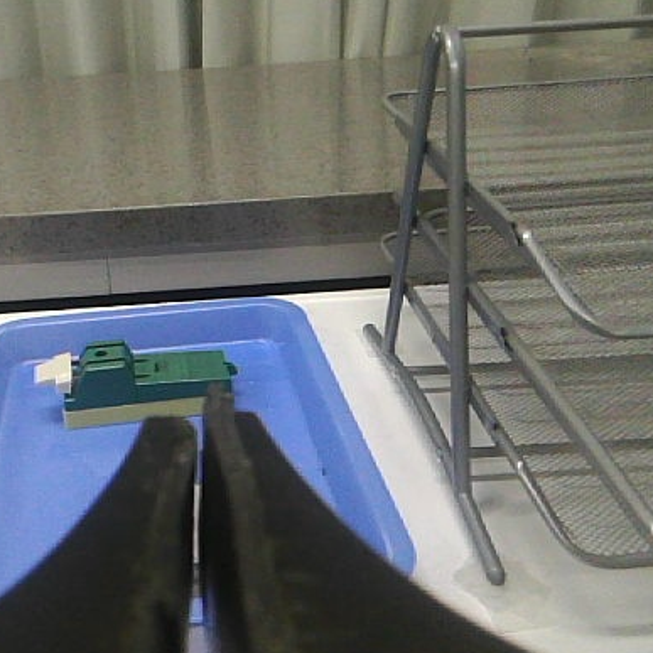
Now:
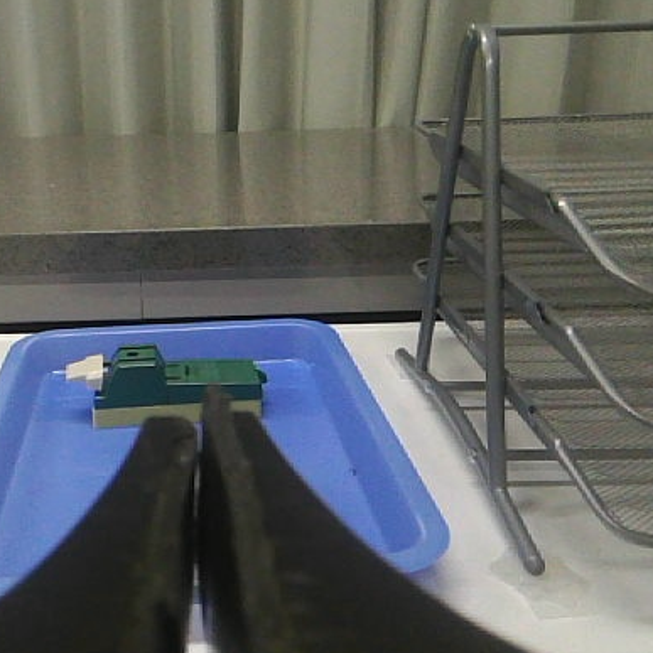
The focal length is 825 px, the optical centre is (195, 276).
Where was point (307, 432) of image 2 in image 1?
[277, 426]
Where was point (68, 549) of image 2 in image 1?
on the gripper
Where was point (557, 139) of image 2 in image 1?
[524, 108]
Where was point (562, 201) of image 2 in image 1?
[526, 233]
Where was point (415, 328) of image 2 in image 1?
[384, 298]
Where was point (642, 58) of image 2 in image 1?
out of view
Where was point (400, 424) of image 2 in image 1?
[368, 412]
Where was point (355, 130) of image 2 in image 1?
[322, 64]
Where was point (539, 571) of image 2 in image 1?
[500, 581]
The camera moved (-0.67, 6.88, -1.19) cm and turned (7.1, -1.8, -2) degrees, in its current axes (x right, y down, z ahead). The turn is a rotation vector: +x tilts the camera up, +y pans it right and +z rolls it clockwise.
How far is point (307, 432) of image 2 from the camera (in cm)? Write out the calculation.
In image 1: (277, 426)
Lens distortion: small
Without the rotation = (277, 426) rotated by (-7.1, 1.8, 2) degrees = (299, 539)
Disparity in y = 539 - 432 = 107 px
Pixels from centre = 539 - 276 = 263 px
Depth = (focal length · move down - pixels from centre · move ahead) / disparity = (825 · 6.88 - 263 · (-1.19)) / 107 = (5676 - (-312.97)) / 107 = 5988.97 / 107 = 56.0 cm
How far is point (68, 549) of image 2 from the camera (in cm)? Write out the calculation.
In image 1: it moves with the camera, so can't triangulate
Depth ≈ 8.1 cm
